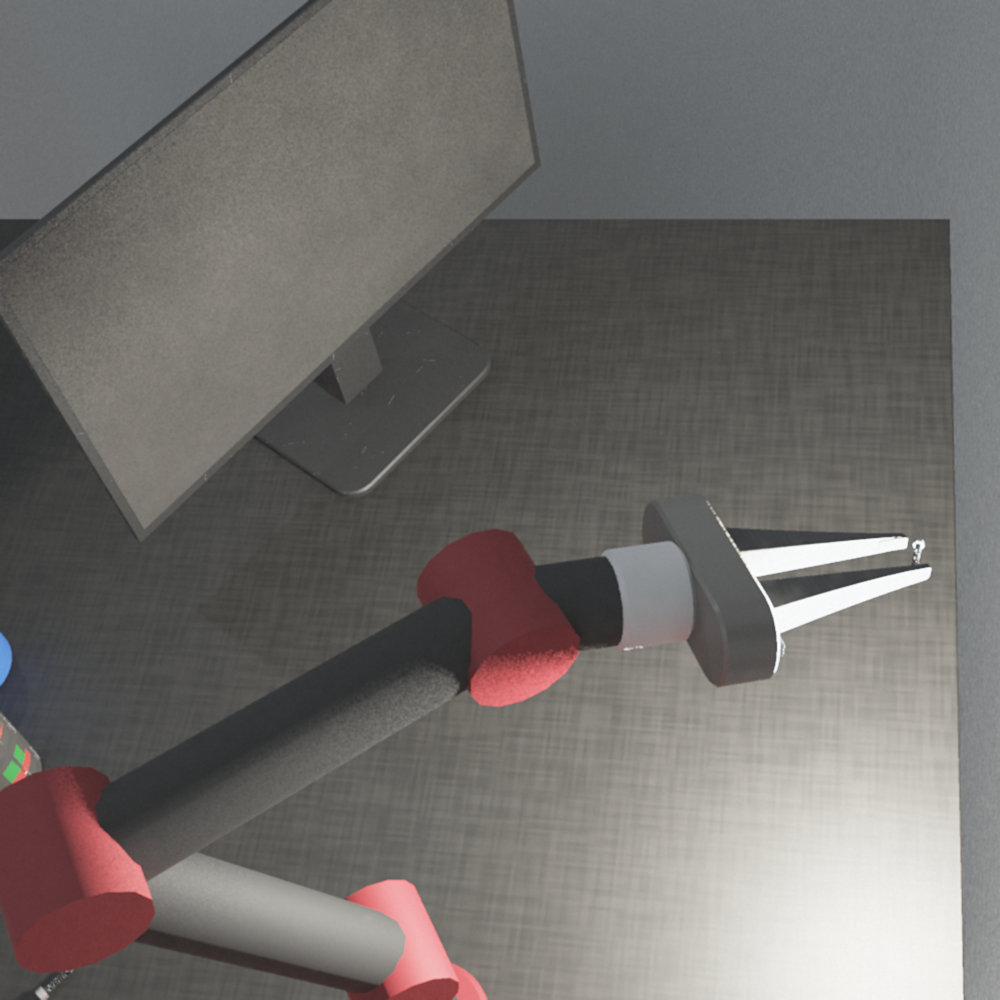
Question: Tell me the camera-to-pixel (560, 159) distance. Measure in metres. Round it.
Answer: Approx. 2.7 m.

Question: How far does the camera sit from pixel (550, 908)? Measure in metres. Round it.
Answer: Approx. 1.3 m.

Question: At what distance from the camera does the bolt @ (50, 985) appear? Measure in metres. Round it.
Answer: Approx. 1.3 m.

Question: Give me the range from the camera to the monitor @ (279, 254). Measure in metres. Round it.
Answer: Approx. 1.4 m.

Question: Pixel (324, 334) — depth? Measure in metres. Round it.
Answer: Approx. 1.5 m.

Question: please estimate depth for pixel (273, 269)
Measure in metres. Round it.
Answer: Approx. 1.4 m.

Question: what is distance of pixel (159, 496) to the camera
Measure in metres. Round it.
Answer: Approx. 1.4 m.

